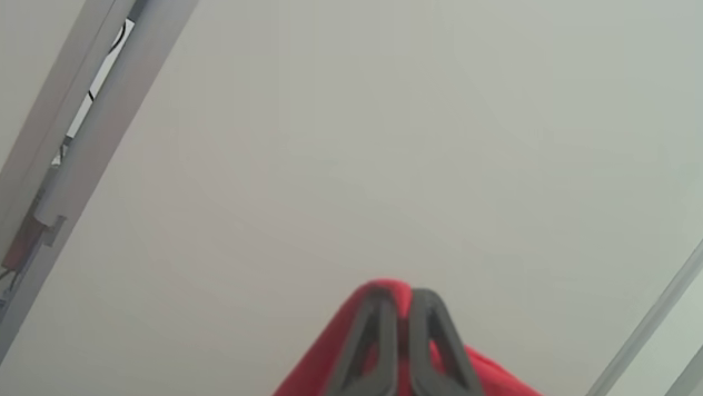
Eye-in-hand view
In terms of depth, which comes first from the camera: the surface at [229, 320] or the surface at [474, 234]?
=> The surface at [229, 320]
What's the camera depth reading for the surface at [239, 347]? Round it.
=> Roughly 66 cm
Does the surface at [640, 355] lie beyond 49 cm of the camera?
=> Yes
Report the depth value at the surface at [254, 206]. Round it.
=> Roughly 61 cm
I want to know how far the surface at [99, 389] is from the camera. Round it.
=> Roughly 61 cm
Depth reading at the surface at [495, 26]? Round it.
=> Roughly 65 cm
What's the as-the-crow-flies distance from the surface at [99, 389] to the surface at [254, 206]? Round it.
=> Roughly 27 cm
